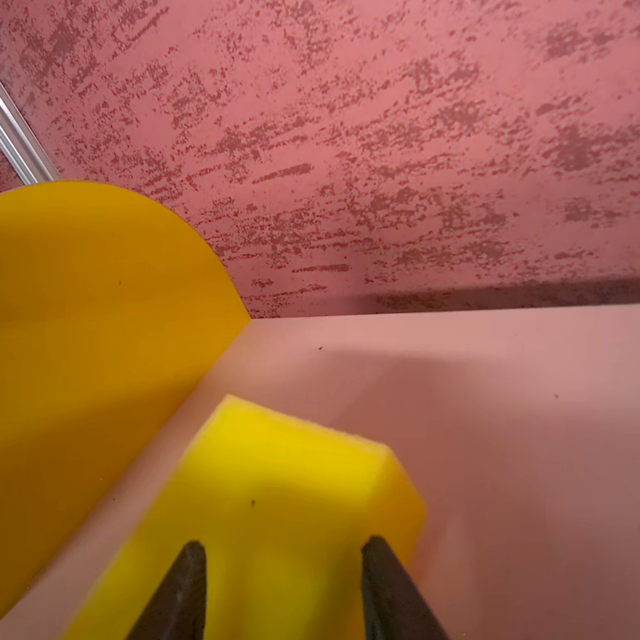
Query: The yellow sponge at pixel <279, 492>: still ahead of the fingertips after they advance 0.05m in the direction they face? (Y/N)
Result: N.
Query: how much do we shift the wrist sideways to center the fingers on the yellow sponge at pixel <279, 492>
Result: Right by 0.002m.
